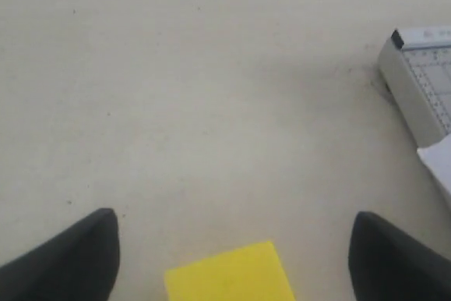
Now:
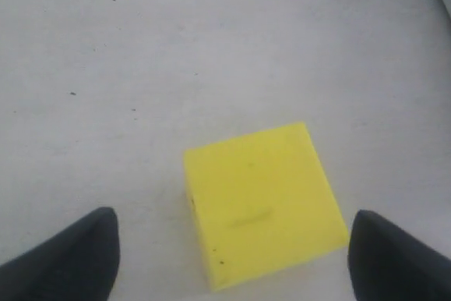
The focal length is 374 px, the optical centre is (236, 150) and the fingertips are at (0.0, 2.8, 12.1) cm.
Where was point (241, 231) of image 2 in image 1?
out of view
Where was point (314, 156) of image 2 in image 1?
[281, 275]
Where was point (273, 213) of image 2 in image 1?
out of view
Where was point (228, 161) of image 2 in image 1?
[205, 280]
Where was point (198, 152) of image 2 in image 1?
[178, 272]
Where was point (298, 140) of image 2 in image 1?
[267, 259]
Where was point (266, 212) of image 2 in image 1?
out of view
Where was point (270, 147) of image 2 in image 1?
[243, 266]
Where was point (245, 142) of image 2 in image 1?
[221, 261]
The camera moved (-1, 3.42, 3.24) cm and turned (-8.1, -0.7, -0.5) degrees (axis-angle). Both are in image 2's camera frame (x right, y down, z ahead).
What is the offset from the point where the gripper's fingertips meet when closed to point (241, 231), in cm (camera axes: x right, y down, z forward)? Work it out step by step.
In image 1: out of view, so can't triangulate
Depth by eye: about 15.9 cm
Right of the camera = (x - centre x) * depth / focal length = (241 - 236) * 15.9 / 374 = 0.2 cm
Down from the camera = (y - centre y) * depth / focal length = (231 - 150) * 15.9 / 374 = 3.4 cm
From the fingertips = (right, down, depth) - fingertips = (0.2, 3.4, 15.9) - (0.0, 2.8, 12.1) = (0.2, 0.6, 3.8) cm
Is that point where the fingertips would close? no
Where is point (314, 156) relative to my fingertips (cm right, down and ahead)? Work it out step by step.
In image 1: (281, 275)
Lens distortion: small
Corrected for the turn = (281, 275) rotated by (8.1, 0.7, 0.5) degrees = (283, 219)
Shift in y = 219 - 156 = 63 px
Pixels from centre = 219 - 150 = 69 px
Depth = (focal length * move down - pixels from centre * move ahead) / shift = (374 * 3.42 - 69 * 3.24) / 63 = (1279.08 - 223.56) / 63 = 1055.52 / 63 = 16.8 cm
Right of the camera = (x - centre x) * depth / focal length = (314 - 236) * 16.8 / 374 = 3.5 cm
Down from the camera = (y - centre y) * depth / focal length = (156 - 150) * 16.8 / 374 = 0.3 cm
From the fingertips = (right, down, depth) - fingertips = (3.5, 0.3, 16.8) - (0.0, 2.8, 12.1) = (3.5, -2.5, 4.7) cm
Is that point where the fingertips would close? no
